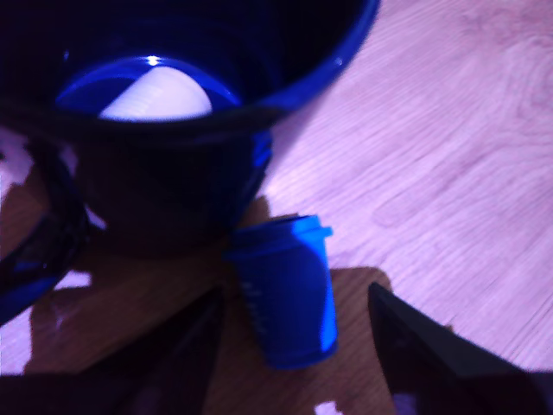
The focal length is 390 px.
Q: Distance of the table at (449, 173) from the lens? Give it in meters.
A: around 0.176 meters
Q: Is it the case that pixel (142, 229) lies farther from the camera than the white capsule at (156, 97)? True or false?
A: false
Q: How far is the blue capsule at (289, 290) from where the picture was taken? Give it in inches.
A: around 4.5 inches
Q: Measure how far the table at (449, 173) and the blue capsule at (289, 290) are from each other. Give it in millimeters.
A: around 103 millimeters
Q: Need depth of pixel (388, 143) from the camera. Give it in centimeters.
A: around 17.2 centimeters
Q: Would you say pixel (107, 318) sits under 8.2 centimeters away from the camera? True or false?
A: false
